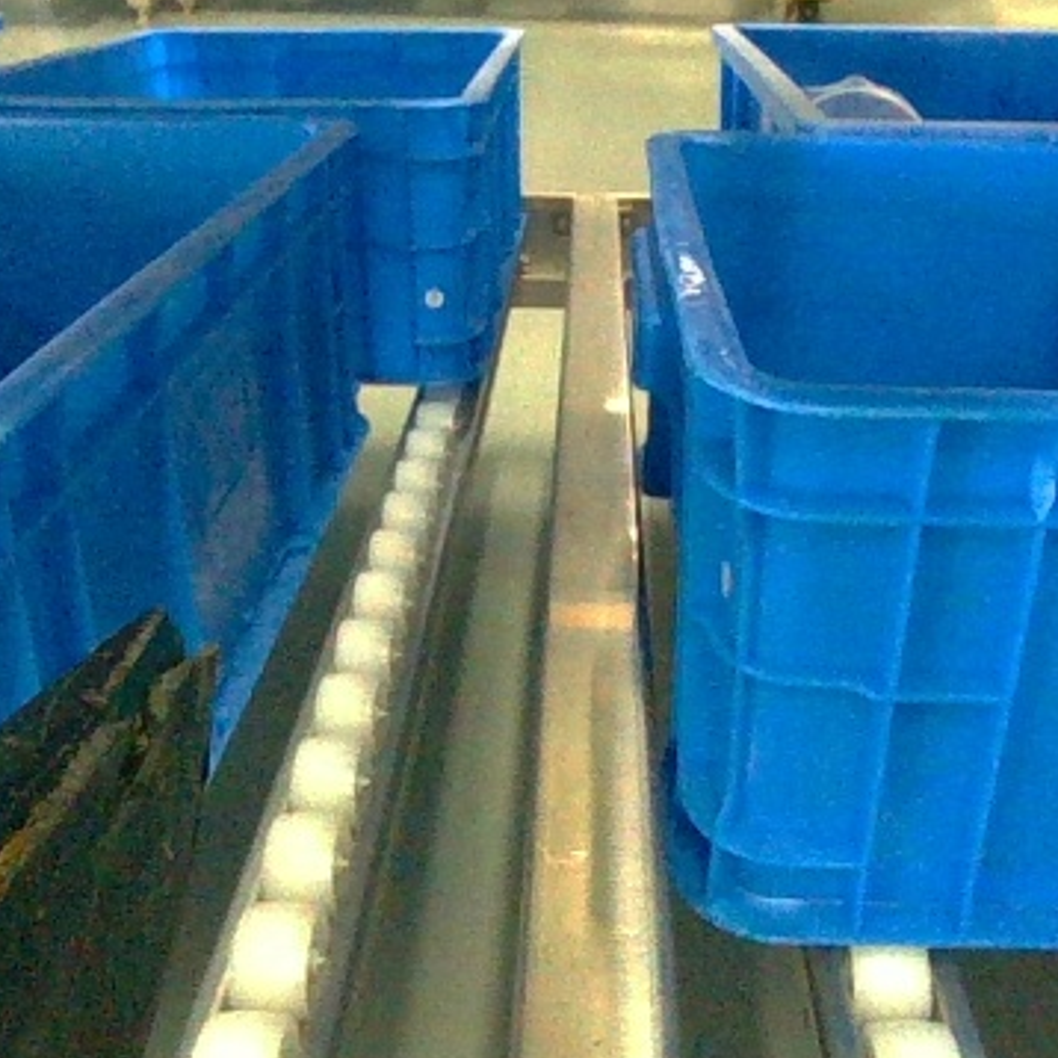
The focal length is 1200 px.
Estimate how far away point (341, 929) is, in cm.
35.4
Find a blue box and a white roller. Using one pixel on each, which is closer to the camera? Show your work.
Blue box: pixel (947, 530), depth ≈ 27.2 cm
White roller: pixel (888, 973), depth ≈ 32.7 cm
Depths: 27.2 < 32.7
Closer to the camera: blue box
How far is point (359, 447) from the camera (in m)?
0.628
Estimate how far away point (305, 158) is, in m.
0.498
